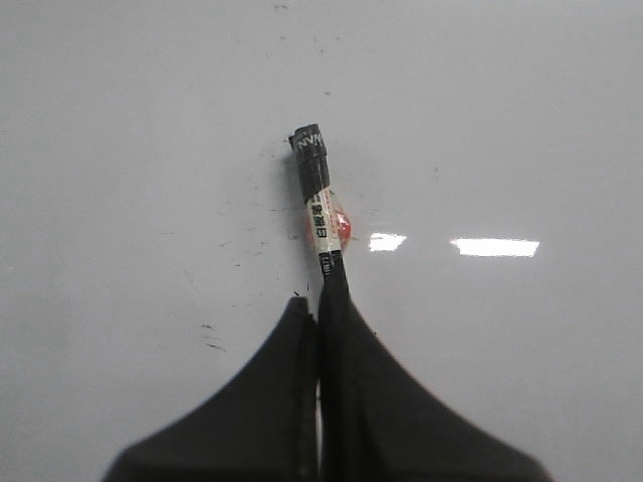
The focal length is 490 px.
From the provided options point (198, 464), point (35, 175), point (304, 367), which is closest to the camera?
point (198, 464)

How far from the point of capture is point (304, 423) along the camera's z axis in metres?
0.071

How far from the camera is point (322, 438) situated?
9.9cm

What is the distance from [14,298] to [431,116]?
0.998 feet

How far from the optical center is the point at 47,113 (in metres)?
0.343

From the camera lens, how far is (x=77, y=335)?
0.326m

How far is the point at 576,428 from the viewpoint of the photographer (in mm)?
308

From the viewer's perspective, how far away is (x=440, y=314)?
32.0 cm

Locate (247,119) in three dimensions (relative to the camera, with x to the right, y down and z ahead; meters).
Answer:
(-0.051, -0.068, 0.339)

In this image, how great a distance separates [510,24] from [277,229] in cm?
21.4

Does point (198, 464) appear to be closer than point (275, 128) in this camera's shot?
Yes

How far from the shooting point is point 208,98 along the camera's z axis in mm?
342

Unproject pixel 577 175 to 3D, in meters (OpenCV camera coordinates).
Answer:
(0.168, -0.029, 0.327)

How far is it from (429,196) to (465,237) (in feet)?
0.118

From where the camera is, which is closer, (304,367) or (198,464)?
(198,464)

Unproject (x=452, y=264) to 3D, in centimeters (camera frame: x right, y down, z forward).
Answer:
(8.5, 3.0, 32.3)

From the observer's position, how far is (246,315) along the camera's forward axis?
1.063 feet

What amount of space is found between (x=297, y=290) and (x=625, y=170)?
229mm

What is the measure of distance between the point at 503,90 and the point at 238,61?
0.183 metres

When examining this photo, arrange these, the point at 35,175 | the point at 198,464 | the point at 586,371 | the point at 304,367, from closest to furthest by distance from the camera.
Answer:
the point at 198,464
the point at 304,367
the point at 586,371
the point at 35,175

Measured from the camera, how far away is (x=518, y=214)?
0.325 meters

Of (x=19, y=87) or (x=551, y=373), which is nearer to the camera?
(x=551, y=373)

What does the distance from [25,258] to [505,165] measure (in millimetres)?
326
